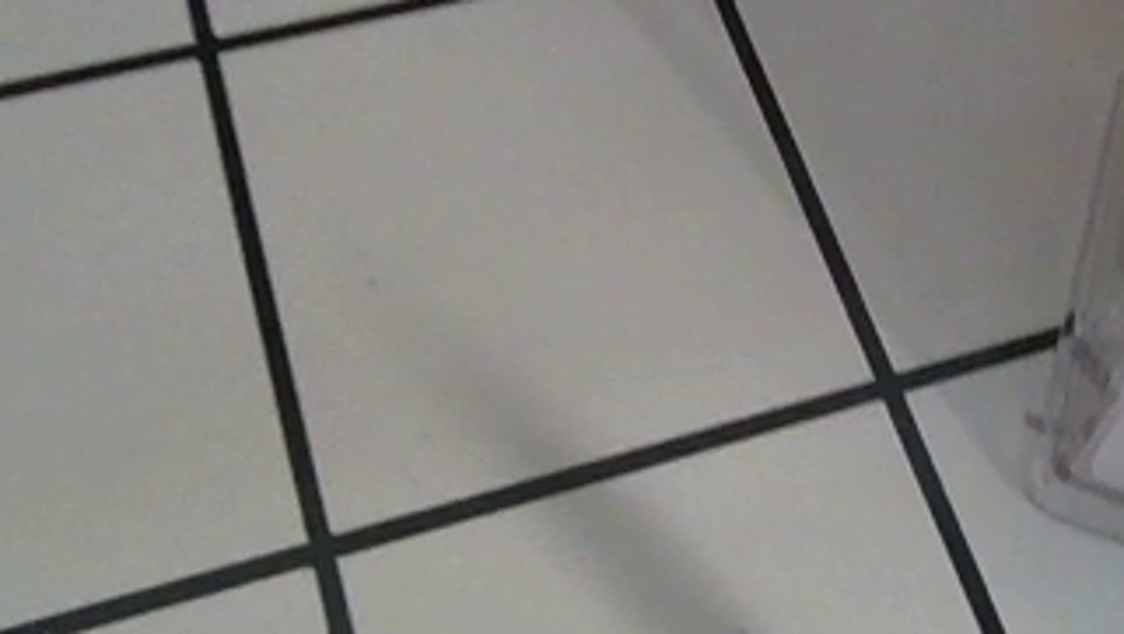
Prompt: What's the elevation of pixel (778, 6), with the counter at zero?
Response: Its height is 0.0 centimeters.

